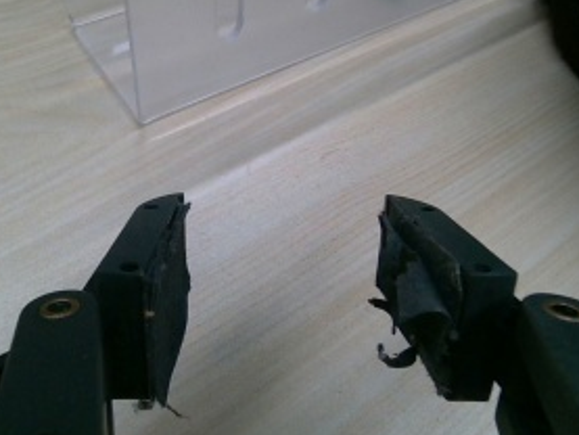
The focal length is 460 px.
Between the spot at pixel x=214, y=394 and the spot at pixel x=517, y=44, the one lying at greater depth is the spot at pixel x=517, y=44.
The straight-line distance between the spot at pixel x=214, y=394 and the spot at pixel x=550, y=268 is 12.5 centimetres.
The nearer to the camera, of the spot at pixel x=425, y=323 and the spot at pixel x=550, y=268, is the spot at pixel x=425, y=323.
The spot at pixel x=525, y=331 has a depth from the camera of 7.0 centimetres.
